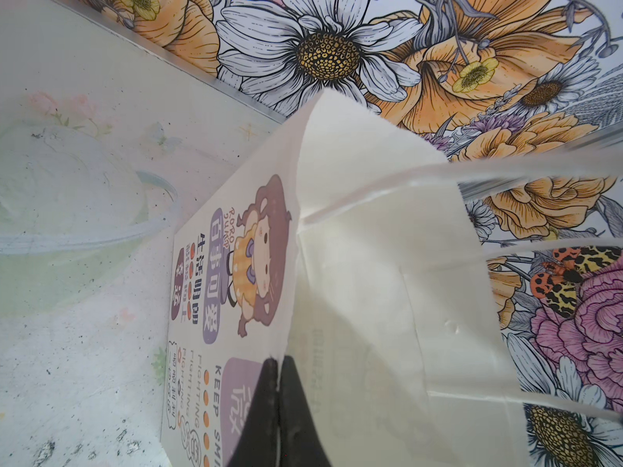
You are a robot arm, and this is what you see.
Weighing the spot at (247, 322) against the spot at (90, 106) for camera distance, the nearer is the spot at (247, 322).
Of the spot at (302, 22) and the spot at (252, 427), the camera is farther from the spot at (302, 22).
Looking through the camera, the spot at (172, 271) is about twenty-nine centimetres away.
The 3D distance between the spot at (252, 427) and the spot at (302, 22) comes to forty-six centimetres.
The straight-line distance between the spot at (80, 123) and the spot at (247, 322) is thirty-four centimetres.
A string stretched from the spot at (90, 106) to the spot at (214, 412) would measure thirty-six centimetres.
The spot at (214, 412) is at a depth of fourteen centimetres.
